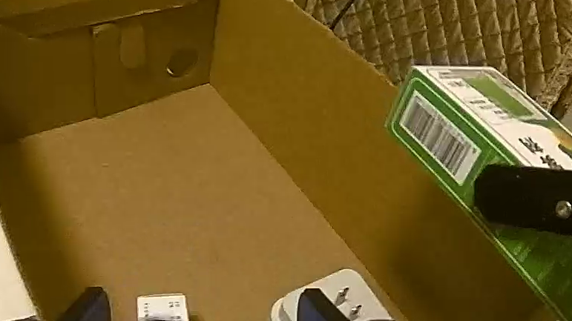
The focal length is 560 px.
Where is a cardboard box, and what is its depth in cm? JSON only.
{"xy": [173, 130], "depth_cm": 43.6}
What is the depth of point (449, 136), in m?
0.181
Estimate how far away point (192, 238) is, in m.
0.369
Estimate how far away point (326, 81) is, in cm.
34.0
